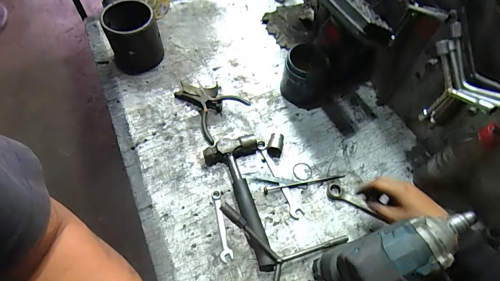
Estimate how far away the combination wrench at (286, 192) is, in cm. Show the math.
Edge pixels: (261, 140), (299, 219)
Physical size parallel to the image plane: about 17.0 cm
Size in pixels = sqrt((299 - 261)^2 + (219 - 140)^2) = 88 px
Focal length: about 300 px
Depth = focal length * physical size / size in pixels = 300 * 17.0 / 88 = 58.0 cm
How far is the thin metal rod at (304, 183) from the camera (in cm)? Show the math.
Edge pixels: (263, 190), (343, 177)
Physical size parallel to the image plane: about 15.8 cm
Size in pixels = sqrt((343 - 263)^2 + (190 - 177)^2) = 81 px
Depth = focal length * physical size / size in pixels = 300 * 15.8 / 81 = 58.5 cm
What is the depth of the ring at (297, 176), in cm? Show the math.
Edge pixels: (292, 170), (312, 170)
Physical size parallel to the image plane: about 4.0 cm
Size in pixels = 312 - 292 = 20 px
Depth = focal length * physical size / size in pixels = 300 * 4.0 / 20 = 60.0 cm
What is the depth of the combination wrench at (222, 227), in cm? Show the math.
Edge pixels: (216, 190), (226, 262)
Physical size parallel to the image plane: about 13.0 cm
Size in pixels = sqrt((226 - 216)^2 + (262 - 190)^2) = 73 px
Depth = focal length * physical size / size in pixels = 300 * 13.0 / 73 = 53.4 cm
